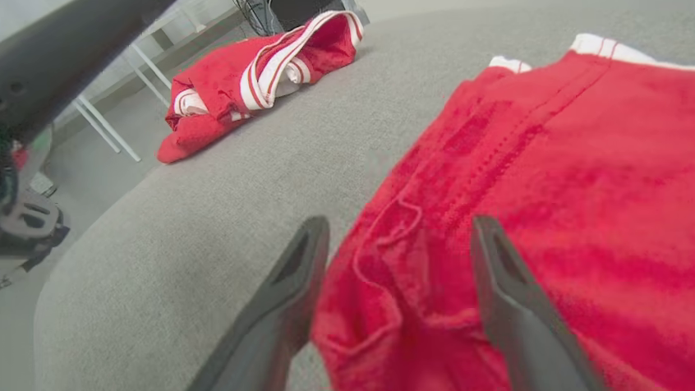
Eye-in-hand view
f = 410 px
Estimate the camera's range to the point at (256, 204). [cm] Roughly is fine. About 27 cm.
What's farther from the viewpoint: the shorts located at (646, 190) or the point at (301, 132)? The point at (301, 132) is the farther one.
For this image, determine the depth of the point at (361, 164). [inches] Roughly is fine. 10 in.
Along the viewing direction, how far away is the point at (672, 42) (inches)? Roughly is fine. Looks like 8 in.
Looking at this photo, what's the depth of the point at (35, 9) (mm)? The point at (35, 9) sits about 2335 mm away.
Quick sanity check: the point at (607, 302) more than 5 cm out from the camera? yes
